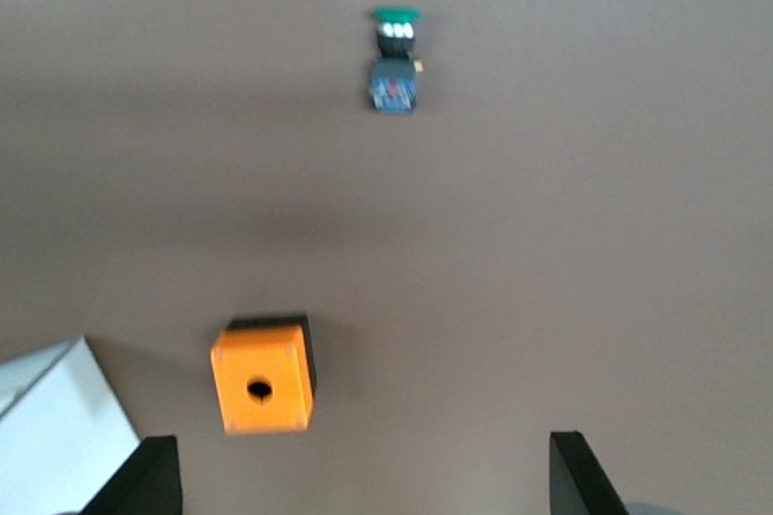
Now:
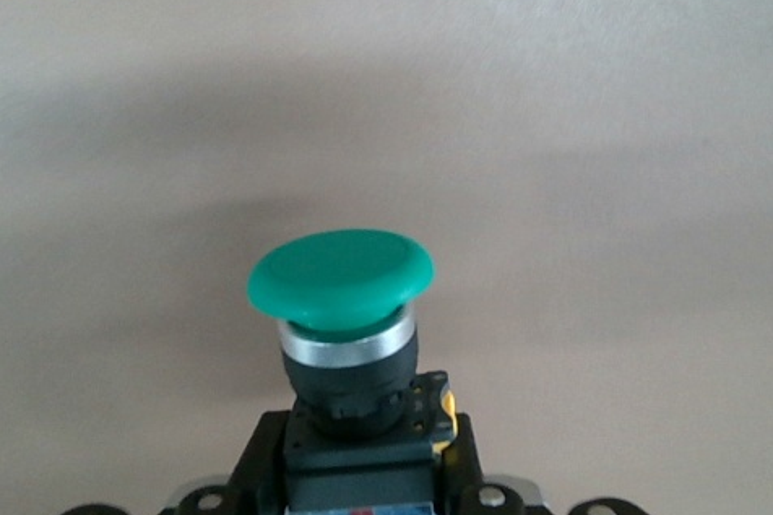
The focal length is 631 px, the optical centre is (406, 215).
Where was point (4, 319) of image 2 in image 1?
[177, 33]
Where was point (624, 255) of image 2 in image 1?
[489, 55]
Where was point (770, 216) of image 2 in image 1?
[563, 48]
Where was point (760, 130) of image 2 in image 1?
[562, 2]
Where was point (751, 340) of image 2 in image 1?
[547, 114]
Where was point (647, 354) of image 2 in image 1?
[494, 112]
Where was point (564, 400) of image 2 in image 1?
[449, 130]
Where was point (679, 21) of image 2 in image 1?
out of view
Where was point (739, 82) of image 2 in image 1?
out of view
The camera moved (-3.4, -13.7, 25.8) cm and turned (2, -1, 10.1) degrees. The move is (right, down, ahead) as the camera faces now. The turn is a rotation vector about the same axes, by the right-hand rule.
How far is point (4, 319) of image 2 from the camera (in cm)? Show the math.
In image 1: (177, 33)
Lens distortion: small
Without the rotation = (177, 33) rotated by (-2, 1, -10.1) degrees = (165, 99)
Shift in y = 99 − 319 = -220 px
Pixels from centre = 99 − 215 = -116 px
Depth = (focal length × move down − pixels from centre × move ahead) / shift = (631 × (-13.7) − (-116) × 25.8) / (-220) = (-8644.7 − (-2992.8)) / (-220) = -5651.9 / (-220) = 25.7 cm
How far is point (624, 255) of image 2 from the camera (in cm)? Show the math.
In image 1: (489, 55)
Lens distortion: small
Without the rotation = (489, 55) rotated by (-2, 1, -10.1) degrees = (472, 65)
Shift in y = 65 − 255 = -190 px
Pixels from centre = 65 − 215 = -150 px
Depth = (focal length × move down − pixels from centre × move ahead) / shift = (631 × (-13.7) − (-150) × 25.8) / (-190) = (-8644.7 − (-3870)) / (-190) = -4774.7 / (-190) = 25.1 cm
